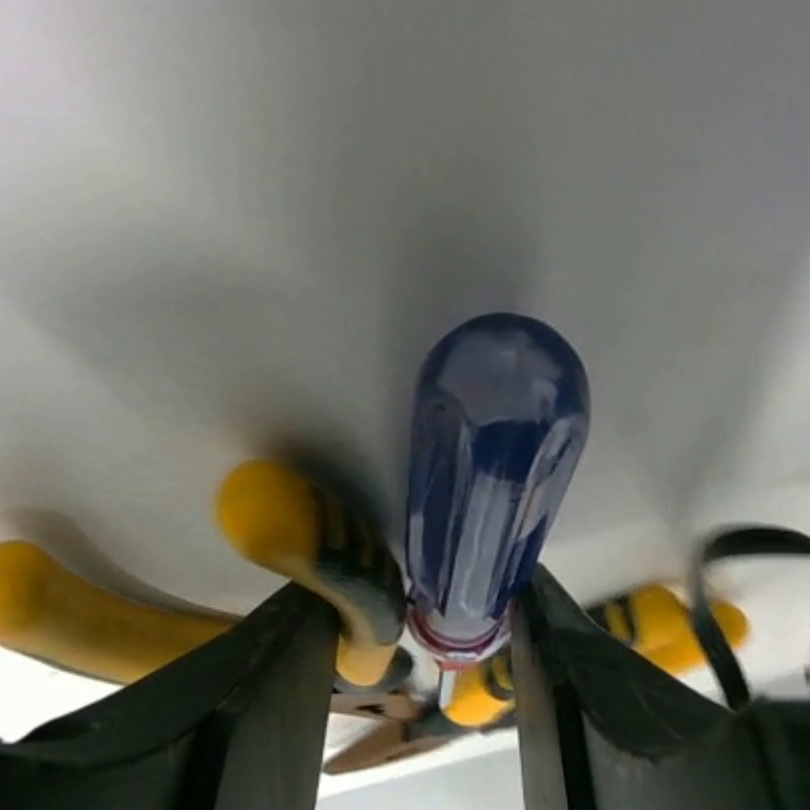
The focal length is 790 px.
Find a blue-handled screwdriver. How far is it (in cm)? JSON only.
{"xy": [494, 460], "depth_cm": 9.6}
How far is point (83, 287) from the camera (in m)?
0.08
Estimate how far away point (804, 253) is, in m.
0.09
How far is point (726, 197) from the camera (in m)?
0.08
